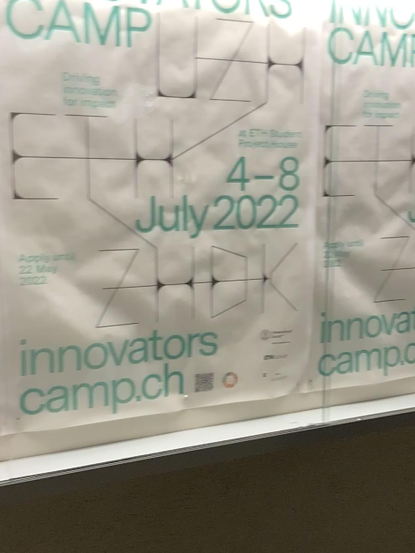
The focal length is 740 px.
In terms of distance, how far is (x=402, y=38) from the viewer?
2204mm

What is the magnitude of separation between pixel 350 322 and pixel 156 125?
2.83ft

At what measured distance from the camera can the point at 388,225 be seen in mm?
2289

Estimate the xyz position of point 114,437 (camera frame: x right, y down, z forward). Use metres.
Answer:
(-0.26, 0.44, 2.04)

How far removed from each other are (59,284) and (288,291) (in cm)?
68

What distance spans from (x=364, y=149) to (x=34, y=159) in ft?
3.19

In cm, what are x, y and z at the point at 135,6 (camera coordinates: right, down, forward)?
(-18, -67, 187)

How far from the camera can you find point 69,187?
187cm

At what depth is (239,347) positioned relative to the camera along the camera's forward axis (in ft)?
7.04

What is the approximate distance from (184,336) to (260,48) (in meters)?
0.82

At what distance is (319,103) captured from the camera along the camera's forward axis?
2.12 m

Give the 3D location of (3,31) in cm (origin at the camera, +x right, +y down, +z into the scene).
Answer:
(-48, -57, 175)

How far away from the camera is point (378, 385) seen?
2.37 metres

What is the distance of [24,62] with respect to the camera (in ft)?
5.85

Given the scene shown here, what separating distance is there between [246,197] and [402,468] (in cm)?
113

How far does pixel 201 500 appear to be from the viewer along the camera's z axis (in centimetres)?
221

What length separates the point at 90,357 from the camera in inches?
77.5
